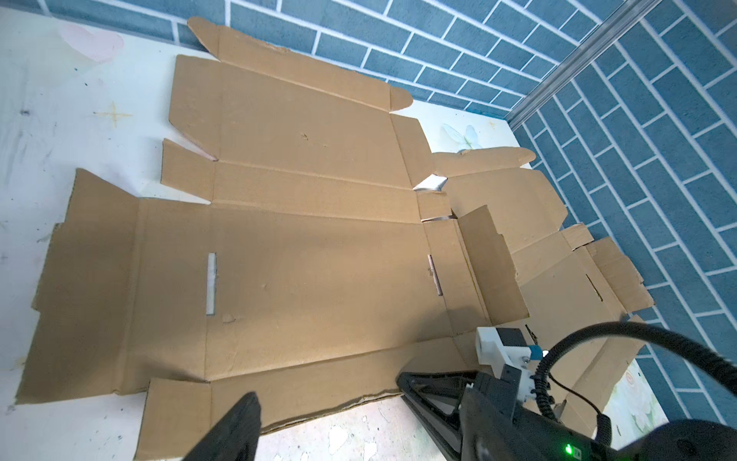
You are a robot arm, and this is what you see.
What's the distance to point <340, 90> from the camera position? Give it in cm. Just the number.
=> 43.2
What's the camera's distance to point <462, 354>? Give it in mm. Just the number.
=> 335
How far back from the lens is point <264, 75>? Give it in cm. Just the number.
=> 37.6
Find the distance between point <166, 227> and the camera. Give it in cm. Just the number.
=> 24.6
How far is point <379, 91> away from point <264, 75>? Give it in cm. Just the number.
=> 19.9
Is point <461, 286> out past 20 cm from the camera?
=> yes
